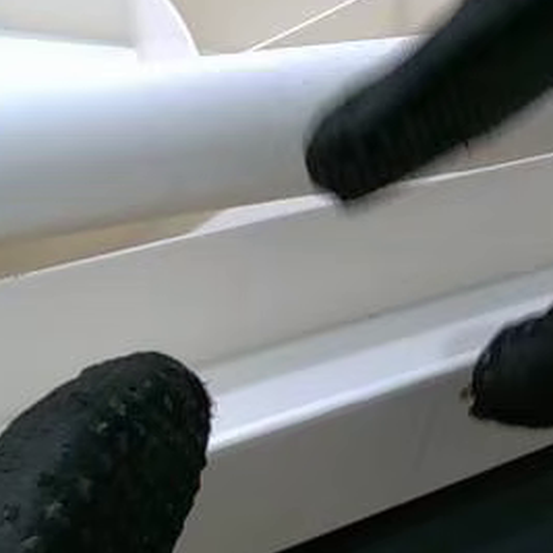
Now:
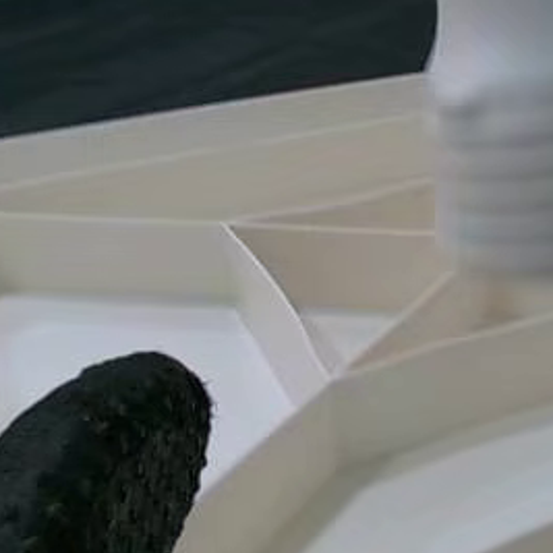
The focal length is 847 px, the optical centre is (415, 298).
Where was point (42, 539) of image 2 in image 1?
on the gripper
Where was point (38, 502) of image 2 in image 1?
on the gripper
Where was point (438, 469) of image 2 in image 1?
hidden
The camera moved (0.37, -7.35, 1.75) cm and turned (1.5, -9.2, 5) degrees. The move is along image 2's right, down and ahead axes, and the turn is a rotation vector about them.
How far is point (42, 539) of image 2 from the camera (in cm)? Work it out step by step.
Same point in image 1: it moves with the camera, so can't triangulate
Depth by eye ≈ 6.3 cm
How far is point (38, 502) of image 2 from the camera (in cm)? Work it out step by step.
Same point in image 1: it moves with the camera, so can't triangulate
Depth by eye ≈ 6.5 cm
